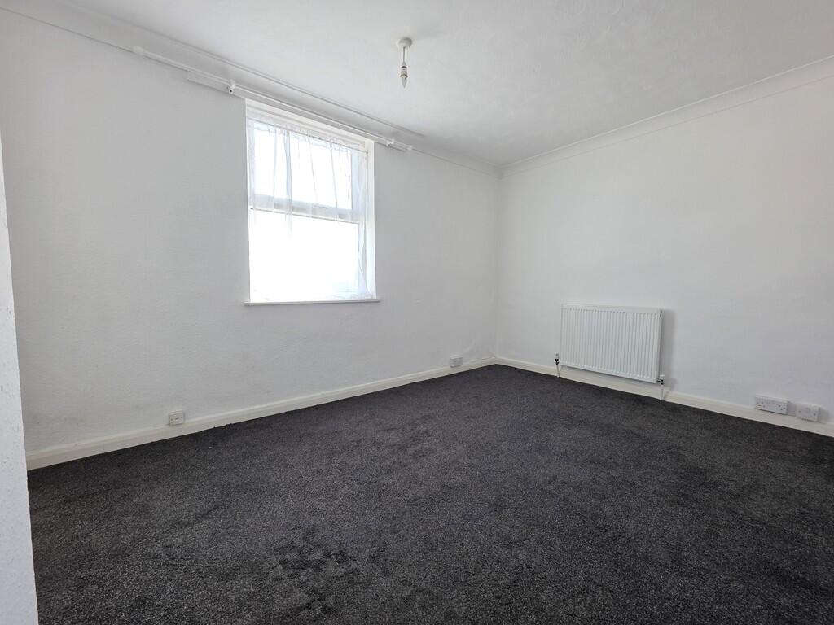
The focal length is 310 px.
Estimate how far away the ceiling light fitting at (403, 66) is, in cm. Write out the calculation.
Edges: (405, 36), (405, 87)
Real size ≈ 28.9 cm
Apparent size = 87 − 36 = 51 px
Depth = focal length × real size ÷ apparent size = 310 × 28.9 ÷ 51 = 175.7 cm
